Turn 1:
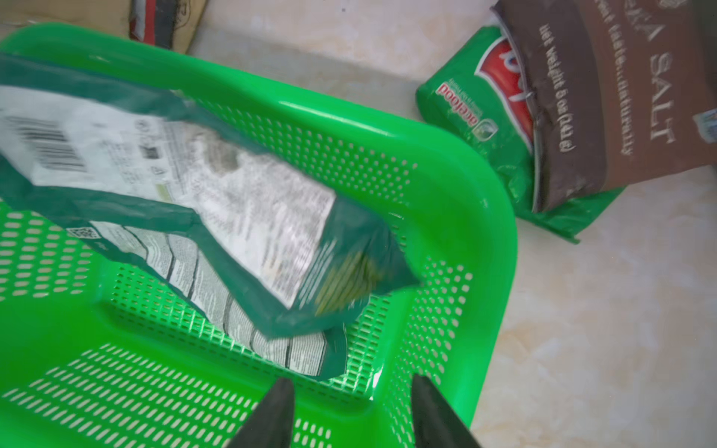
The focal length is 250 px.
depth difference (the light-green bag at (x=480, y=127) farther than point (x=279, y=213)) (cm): 7
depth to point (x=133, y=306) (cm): 26
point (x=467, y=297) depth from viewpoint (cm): 15
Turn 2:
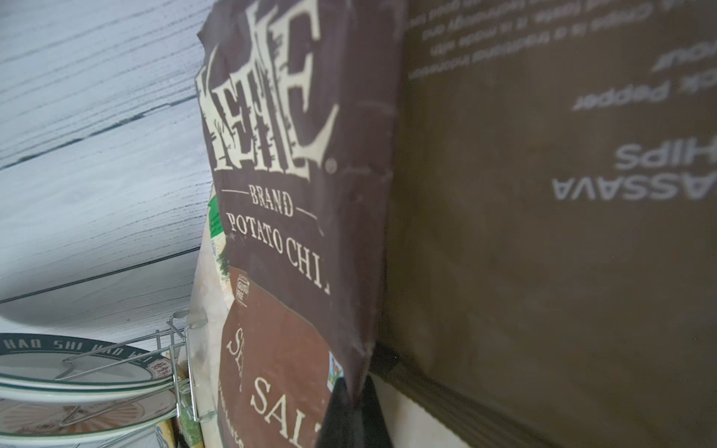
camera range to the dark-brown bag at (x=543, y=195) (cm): 7
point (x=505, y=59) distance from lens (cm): 7
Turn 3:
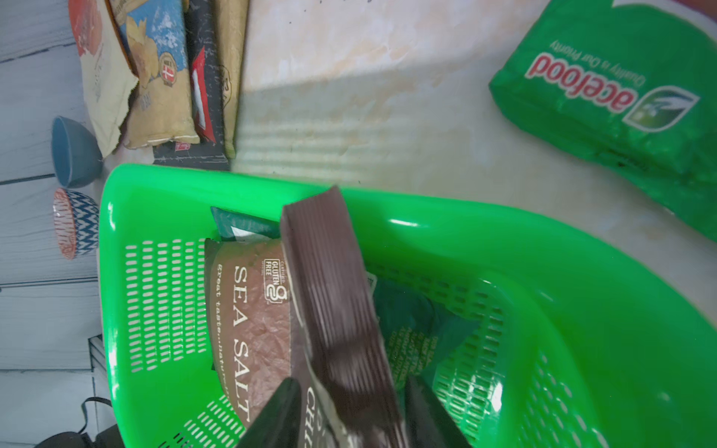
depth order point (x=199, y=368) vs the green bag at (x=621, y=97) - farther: point (x=199, y=368)
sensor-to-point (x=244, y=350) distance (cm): 21
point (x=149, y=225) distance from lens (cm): 24
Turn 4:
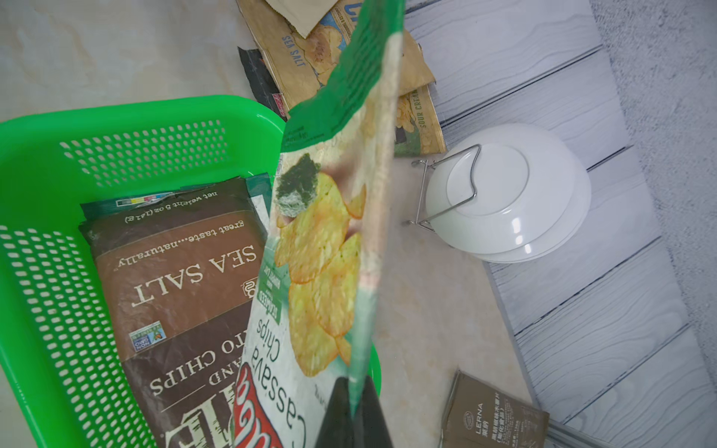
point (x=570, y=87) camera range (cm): 35
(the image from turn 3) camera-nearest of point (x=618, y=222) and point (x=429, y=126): point (x=618, y=222)
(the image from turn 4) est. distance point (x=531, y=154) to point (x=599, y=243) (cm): 18
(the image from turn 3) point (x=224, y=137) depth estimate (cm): 26
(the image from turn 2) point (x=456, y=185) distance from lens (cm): 8
